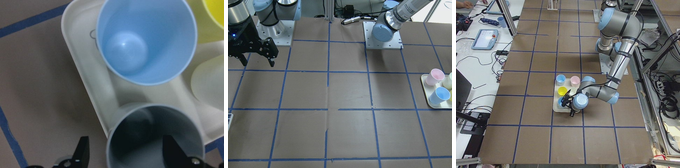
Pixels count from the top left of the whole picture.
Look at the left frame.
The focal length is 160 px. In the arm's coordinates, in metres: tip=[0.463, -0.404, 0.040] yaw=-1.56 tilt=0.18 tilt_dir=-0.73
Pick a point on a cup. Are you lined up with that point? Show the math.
Cup: pixel (156, 140)
Spot straight below the gripper: (119, 132)
Gap right in the image ≈ 0.040 m
Gap up in the image ≈ -0.006 m
Image right, in the arm's axes = (cos(yaw), sin(yaw)) = (cos(-1.56), sin(-1.56)) = (0.011, -1.000)
Image up, in the arm's axes = (-sin(yaw), cos(yaw)) = (1.000, 0.011)
Move = gap right × image right + gap up × image up = 0.040 × (0.011, -1.000) + (-0.006) × (1.000, 0.011) = (-0.006, -0.040) m
Goal = tip + move = (0.463, -0.404) + (-0.006, -0.040) = (0.457, -0.444) m
Length of the move = √((-0.006)² + (-0.040)²) = 0.040 m
Lined up (within 0.02 m)? 0.040 ≥ 0.02, so no
